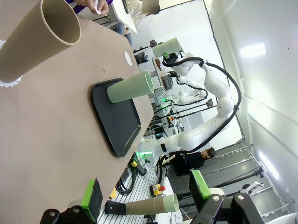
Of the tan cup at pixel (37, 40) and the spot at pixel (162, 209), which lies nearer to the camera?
The tan cup at pixel (37, 40).
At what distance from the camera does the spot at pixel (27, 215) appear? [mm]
I'd say 182 millimetres.
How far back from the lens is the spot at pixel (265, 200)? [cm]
It's about 233.8 centimetres away.
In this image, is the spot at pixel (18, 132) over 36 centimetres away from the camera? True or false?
False.
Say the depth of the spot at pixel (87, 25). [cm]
I'd say 57.6 centimetres.
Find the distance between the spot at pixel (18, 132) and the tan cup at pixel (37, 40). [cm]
About 15.7 centimetres.
